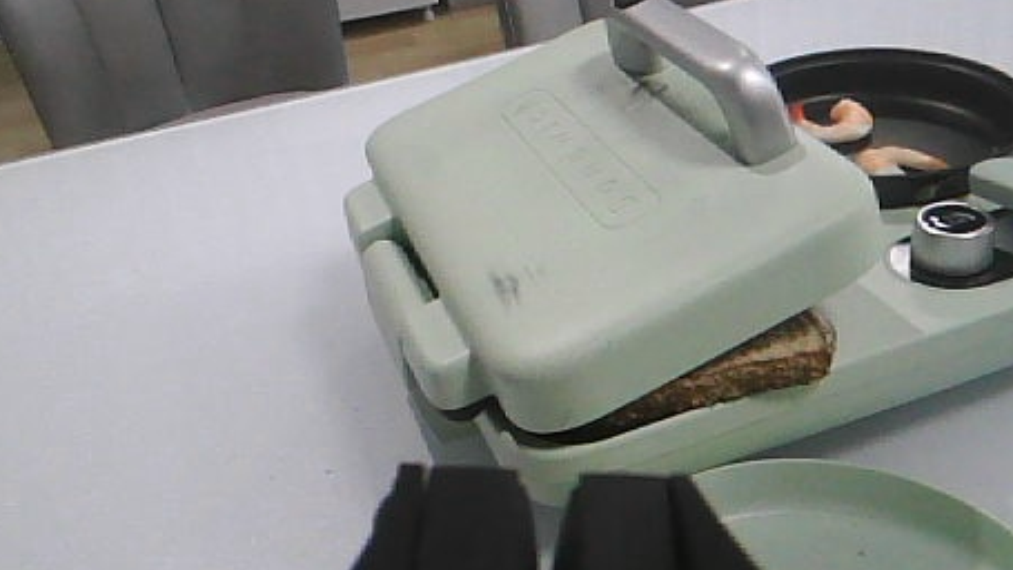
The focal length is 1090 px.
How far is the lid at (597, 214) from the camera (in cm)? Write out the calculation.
Real span ≈ 18.6 cm
Edge pixels: (384, 327), (784, 116)
Span in the image = √((784 − 384)² + (327 − 116)²) = 452 px
Depth = focal length × real span ÷ span in the image = 1090 × 18.6 ÷ 452 = 44.9 cm
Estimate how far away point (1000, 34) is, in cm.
85.0
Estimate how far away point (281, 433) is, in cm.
52.4
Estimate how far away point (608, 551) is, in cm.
9.9
